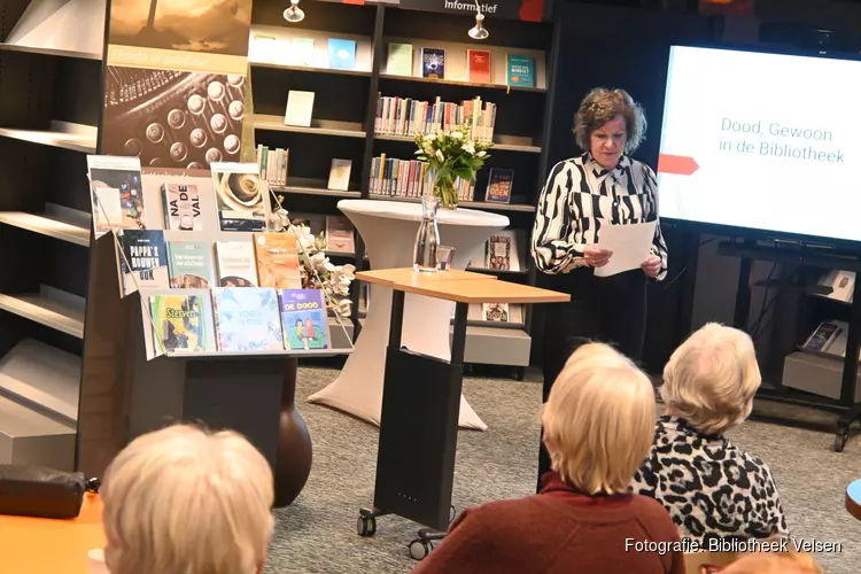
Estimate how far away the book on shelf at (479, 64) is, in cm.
734.8
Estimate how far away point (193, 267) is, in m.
3.777
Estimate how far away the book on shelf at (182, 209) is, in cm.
385.0
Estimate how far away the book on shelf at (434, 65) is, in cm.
729.7
